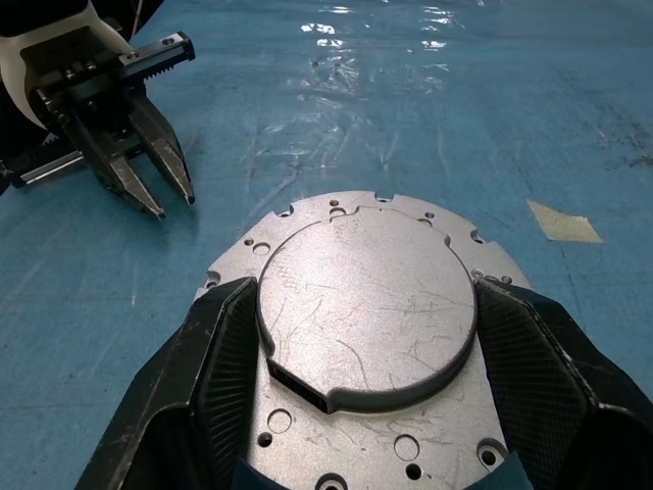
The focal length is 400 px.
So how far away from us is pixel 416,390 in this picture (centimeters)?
8.3 centimeters
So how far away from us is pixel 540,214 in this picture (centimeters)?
19.5 centimeters
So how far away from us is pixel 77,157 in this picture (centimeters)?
22.1 centimeters
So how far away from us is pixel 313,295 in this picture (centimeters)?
9.9 centimeters
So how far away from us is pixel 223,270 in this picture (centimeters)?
11.0 centimeters
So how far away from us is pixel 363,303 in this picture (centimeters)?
9.7 centimeters
